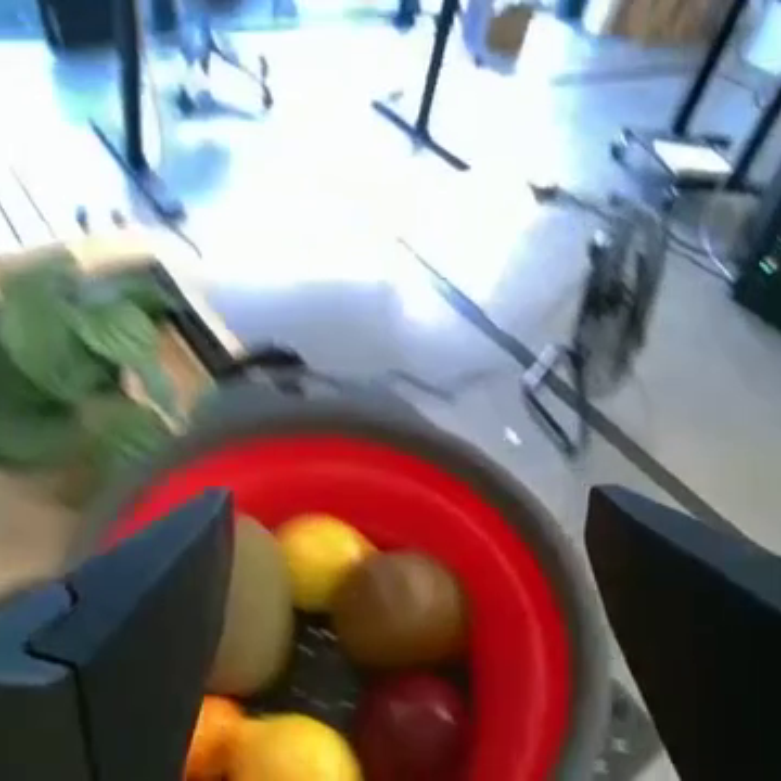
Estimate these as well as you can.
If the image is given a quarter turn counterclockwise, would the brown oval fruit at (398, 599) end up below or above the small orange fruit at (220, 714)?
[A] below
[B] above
[B]
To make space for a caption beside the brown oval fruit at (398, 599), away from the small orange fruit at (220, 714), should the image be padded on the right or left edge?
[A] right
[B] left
[A]
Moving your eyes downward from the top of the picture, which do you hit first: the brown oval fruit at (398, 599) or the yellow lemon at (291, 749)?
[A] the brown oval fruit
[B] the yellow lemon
[A]
